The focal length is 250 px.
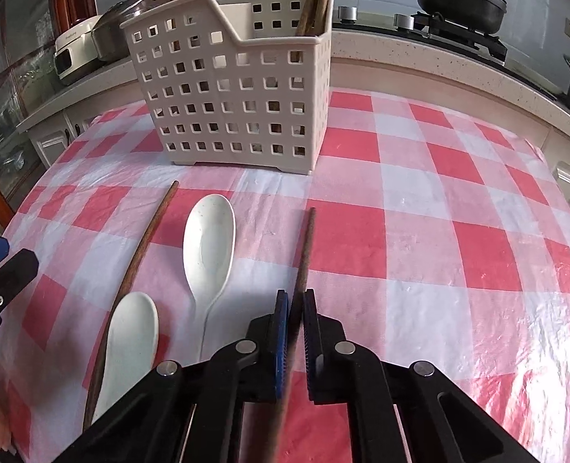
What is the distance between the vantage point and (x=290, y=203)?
0.586 feet

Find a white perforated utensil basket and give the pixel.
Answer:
[236, 89]

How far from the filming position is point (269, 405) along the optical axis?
0.321ft

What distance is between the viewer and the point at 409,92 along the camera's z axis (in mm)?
302

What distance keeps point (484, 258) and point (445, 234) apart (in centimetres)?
3.6

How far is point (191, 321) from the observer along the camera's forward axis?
0.127m

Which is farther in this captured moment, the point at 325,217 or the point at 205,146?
the point at 205,146

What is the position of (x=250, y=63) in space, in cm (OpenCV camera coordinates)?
(-2.3, -10.5, 13.2)

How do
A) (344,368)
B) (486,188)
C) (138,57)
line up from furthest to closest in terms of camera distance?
(486,188), (138,57), (344,368)

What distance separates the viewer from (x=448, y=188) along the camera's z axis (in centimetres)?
18.3

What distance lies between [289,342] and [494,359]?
4.81 inches

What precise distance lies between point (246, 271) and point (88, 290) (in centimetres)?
12.5

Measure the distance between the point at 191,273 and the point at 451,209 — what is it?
0.633 feet

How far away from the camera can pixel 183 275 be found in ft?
0.481

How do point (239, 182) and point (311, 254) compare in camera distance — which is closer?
point (311, 254)

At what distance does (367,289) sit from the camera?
0.134 m

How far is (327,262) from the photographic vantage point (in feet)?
0.480

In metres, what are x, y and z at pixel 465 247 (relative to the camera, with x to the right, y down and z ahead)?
(0.126, 0.011, 0.144)

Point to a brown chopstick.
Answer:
(306, 249)
